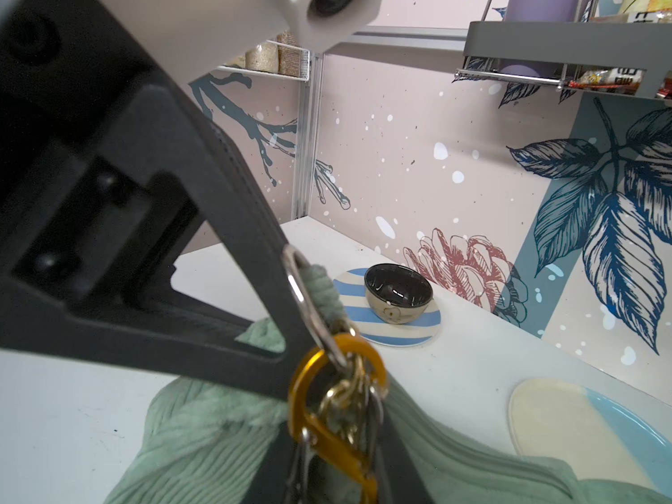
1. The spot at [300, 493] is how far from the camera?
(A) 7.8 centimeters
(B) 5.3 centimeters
(A) 7.8 centimeters
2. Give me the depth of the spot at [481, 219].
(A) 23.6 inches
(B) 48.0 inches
(A) 23.6 inches
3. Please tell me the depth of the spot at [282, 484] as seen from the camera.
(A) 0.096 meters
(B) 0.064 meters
(B) 0.064 meters
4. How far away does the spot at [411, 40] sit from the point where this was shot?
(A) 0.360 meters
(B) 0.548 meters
(B) 0.548 meters
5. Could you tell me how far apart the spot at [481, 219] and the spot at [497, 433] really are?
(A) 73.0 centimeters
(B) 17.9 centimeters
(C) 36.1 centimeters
(C) 36.1 centimeters
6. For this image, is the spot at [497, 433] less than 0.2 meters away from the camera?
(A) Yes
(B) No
(B) No
